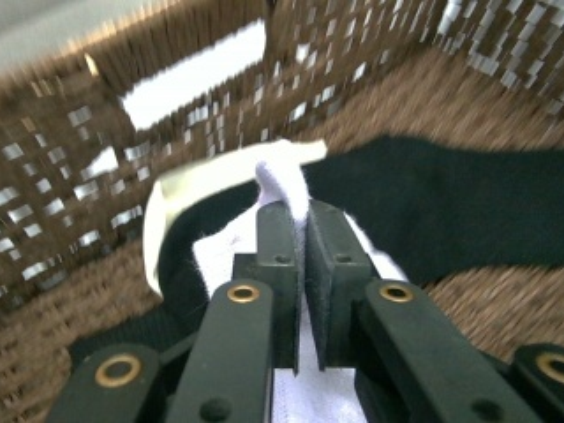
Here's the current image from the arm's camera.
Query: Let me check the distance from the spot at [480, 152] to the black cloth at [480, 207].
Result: 1.5 inches
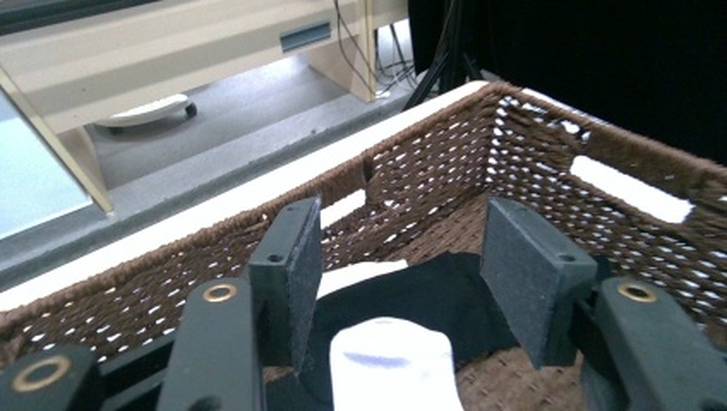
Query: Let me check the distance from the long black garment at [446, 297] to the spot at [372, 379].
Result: 3.2 inches
